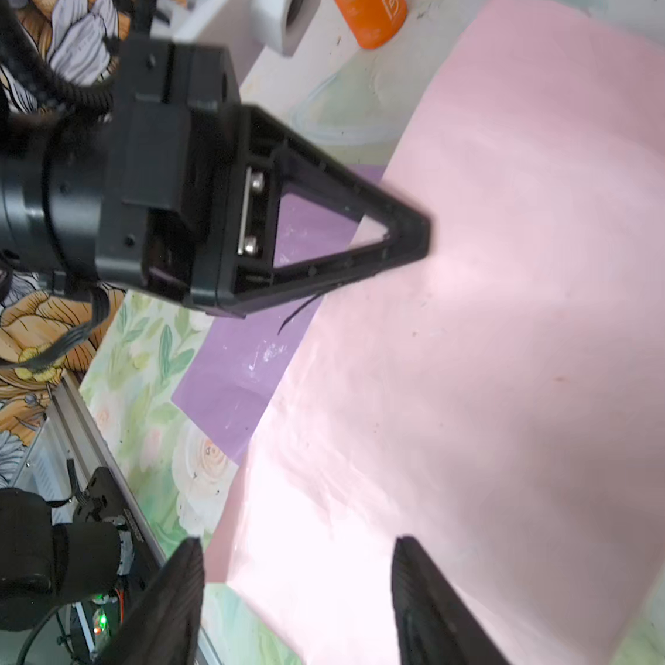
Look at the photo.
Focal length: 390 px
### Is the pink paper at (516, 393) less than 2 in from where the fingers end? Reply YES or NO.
NO

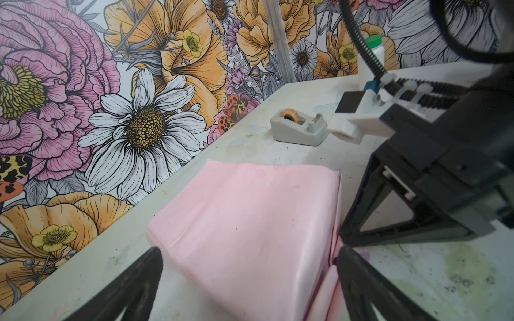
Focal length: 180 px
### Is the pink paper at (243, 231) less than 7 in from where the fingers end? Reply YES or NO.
YES

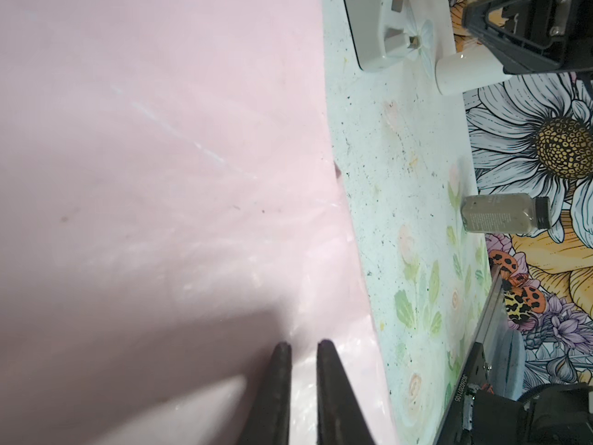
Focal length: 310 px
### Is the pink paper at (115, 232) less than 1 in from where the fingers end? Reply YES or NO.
NO

